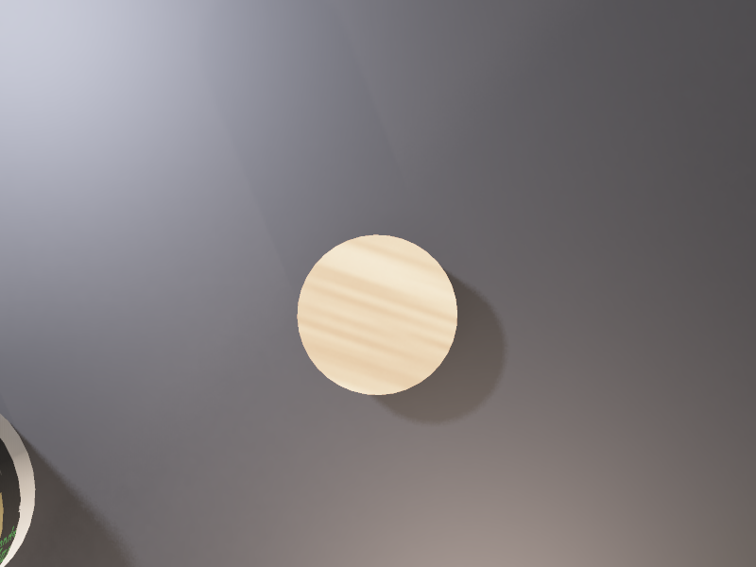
### the depth at the spot at pixel (414, 247)?
about 32.1 cm

### The cylinder seen at (377, 315) is how far from the spot at pixel (414, 247)?
about 1.9 cm

### What distance separates the cylinder seen at (377, 315) from the camera?
about 32.1 cm

### In this picture, how far from the camera is the spot at pixel (289, 69)?
about 36.1 cm

### Where along the depth axis is the spot at pixel (667, 324), counting from the camera?
about 36.1 cm

### At what distance from the camera does the spot at pixel (603, 381) appear?
about 36.1 cm

